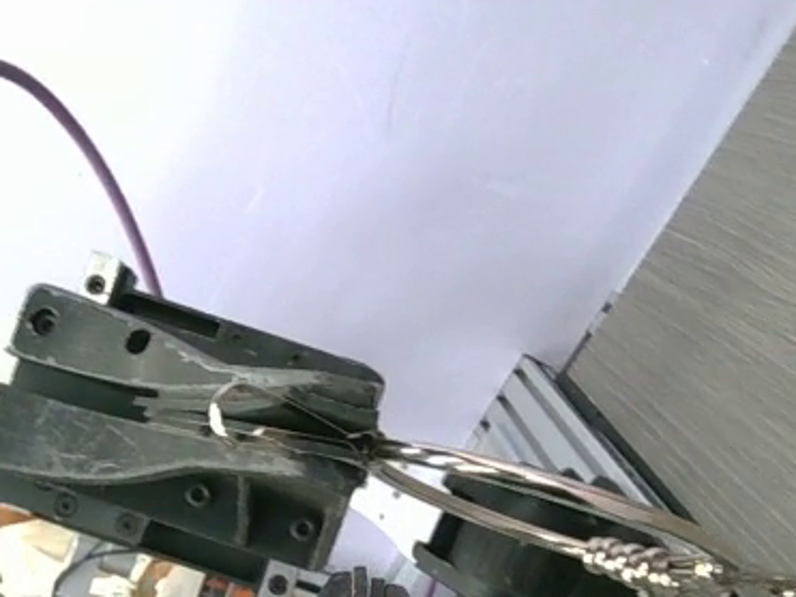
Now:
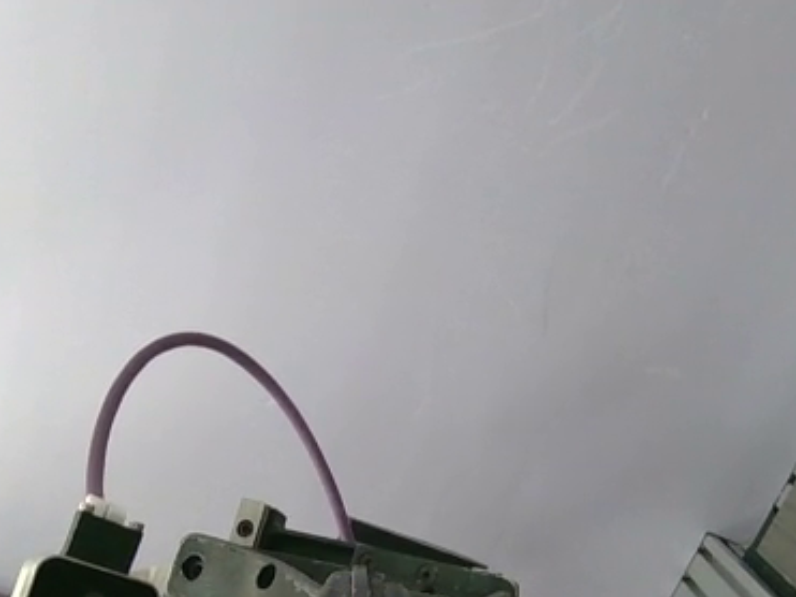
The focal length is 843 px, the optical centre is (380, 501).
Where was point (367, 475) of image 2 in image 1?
[194, 268]
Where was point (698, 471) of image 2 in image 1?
[522, 292]
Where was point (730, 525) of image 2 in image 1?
[546, 347]
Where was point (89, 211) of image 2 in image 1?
out of view
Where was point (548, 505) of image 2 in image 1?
[376, 315]
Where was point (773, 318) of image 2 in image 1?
[608, 144]
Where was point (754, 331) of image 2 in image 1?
[589, 156]
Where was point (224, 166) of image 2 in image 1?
out of view
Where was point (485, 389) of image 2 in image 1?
[322, 187]
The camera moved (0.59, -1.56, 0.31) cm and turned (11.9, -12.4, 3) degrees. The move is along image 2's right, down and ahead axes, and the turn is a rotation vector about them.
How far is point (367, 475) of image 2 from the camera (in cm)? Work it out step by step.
Same point in image 1: (194, 268)
Lens distortion: small
Corrected for the turn = (194, 268) rotated by (-11.9, 12.4, -3) degrees = (376, 457)
Disparity in y = 457 − 475 = -18 px
Pixels from centre = 457 − 501 = -44 px
Depth = (focal length × move down − pixels from centre × move ahead) / disparity = (843 × (-1.56) − (-44) × 0.31) / (-18) = (-1315.08 − (-13.64)) / (-18) = -1301.44 / (-18) = 72.3 cm
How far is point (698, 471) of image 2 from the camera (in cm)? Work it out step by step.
Same point in image 1: (522, 292)
Lens distortion: small
Corrected for the turn = (522, 292) rotated by (-11.9, 12.4, -3) degrees = (706, 453)
Disparity in y = 453 − 471 = -18 px
Pixels from centre = 453 − 501 = -48 px
Depth = (focal length × move down − pixels from centre × move ahead) / disparity = (843 × (-1.56) − (-48) × 0.31) / (-18) = (-1315.08 − (-14.88)) / (-18) = -1300.2 / (-18) = 72.2 cm
